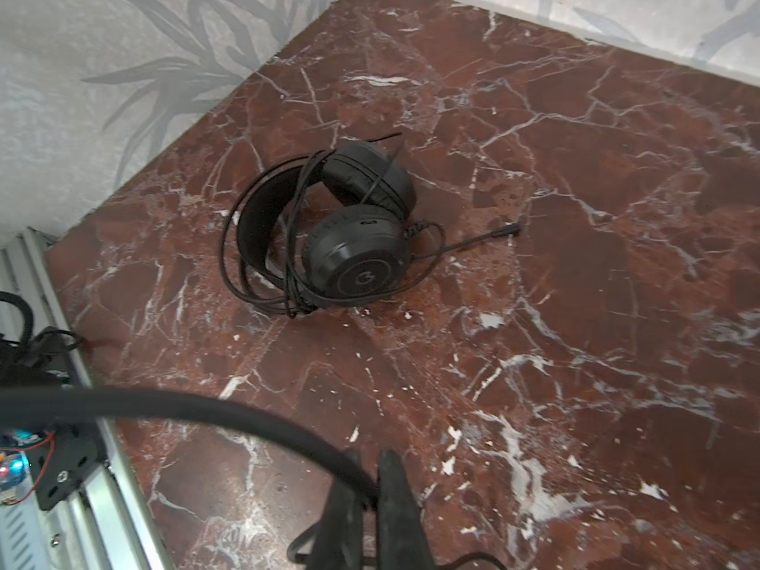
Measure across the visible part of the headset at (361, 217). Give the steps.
Physical size ≈ 14.7 cm
Edges: (343, 145), (383, 298)
Size in pixels = √((383 − 343)² + (298 − 145)²) = 158 px
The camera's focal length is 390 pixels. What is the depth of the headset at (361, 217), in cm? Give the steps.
Distance = focal length × physical size ÷ size in pixels = 390 × 14.7 ÷ 158 = 36.3 cm
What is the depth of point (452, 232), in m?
0.418
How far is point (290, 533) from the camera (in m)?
0.322
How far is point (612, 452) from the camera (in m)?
0.293
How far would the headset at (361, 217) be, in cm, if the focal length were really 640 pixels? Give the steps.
Distance = focal length × physical size ÷ size in pixels = 640 × 14.7 ÷ 158 = 59.5 cm
